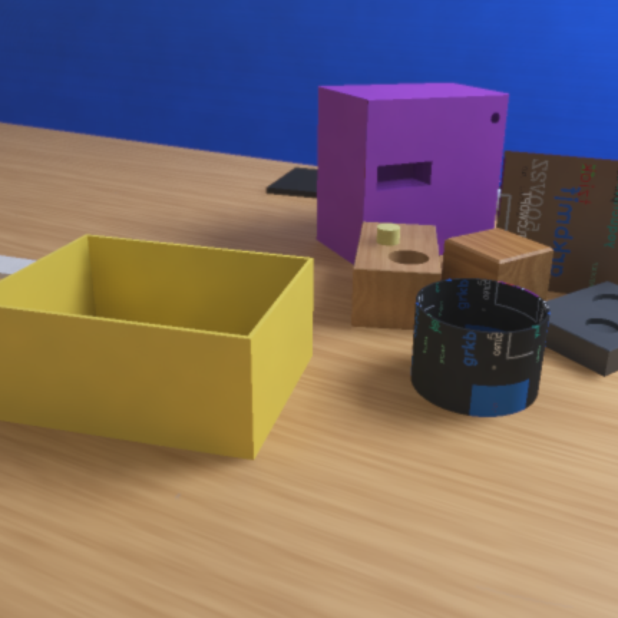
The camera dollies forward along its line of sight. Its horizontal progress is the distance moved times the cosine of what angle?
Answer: around 25°
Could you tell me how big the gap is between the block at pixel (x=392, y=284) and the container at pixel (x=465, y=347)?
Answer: around 0.02 m
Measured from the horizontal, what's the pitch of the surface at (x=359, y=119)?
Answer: around 90°
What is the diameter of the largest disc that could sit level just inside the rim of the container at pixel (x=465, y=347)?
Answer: around 0.05 m
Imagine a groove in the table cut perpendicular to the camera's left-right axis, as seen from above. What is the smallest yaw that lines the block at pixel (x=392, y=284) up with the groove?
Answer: around 8°
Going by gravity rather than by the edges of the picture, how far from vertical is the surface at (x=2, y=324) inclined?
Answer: around 0°
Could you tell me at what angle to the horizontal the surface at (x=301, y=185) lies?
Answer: around 2°
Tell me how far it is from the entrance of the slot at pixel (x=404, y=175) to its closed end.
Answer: around 0.02 m
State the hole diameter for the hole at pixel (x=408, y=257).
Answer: around 0.02 m
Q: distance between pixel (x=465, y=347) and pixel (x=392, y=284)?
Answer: around 0.08 m
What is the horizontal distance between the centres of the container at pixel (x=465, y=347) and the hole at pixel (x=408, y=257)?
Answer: around 0.08 m
